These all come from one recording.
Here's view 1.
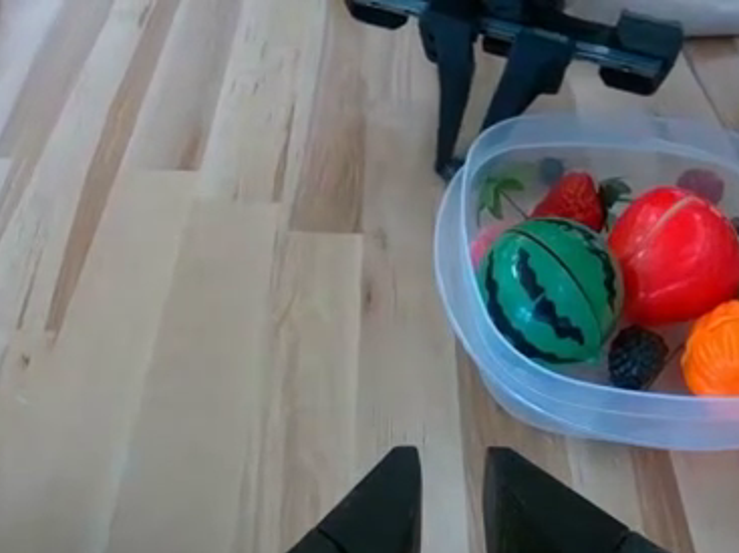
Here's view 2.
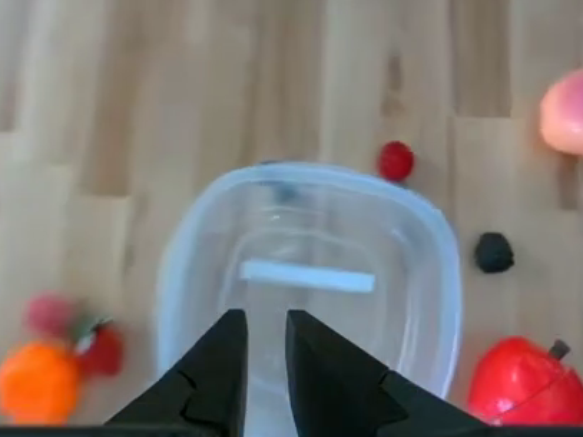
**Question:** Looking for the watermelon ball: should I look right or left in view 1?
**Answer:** Right.

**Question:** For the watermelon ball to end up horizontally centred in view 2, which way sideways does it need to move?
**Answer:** Right.

